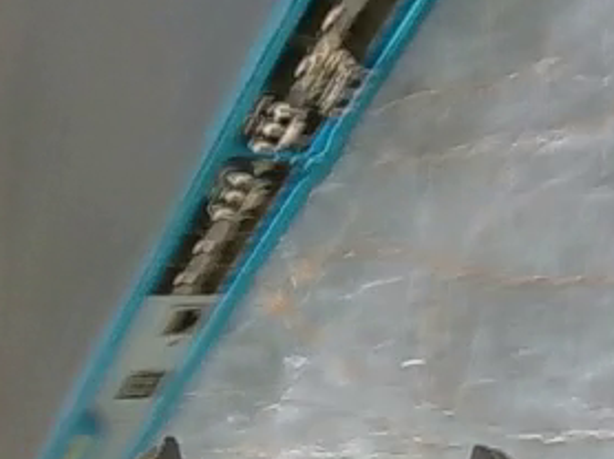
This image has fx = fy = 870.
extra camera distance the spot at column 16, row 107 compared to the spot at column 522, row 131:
0.14 m
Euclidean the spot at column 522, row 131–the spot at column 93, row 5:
0.16 m
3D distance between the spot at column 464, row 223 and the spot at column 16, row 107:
0.21 m
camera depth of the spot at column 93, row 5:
0.29 m
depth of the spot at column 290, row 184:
0.25 m
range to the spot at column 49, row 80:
0.32 m
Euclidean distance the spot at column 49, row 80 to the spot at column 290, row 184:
0.12 m
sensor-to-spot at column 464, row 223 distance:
0.22 m
